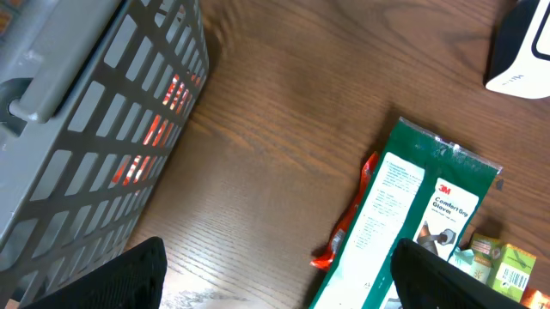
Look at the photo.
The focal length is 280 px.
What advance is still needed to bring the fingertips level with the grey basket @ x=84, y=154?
~6.1 cm
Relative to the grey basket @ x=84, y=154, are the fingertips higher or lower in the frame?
lower
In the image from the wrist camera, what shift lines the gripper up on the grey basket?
10.1 cm left and 0.8 cm up
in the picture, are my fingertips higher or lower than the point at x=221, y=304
higher
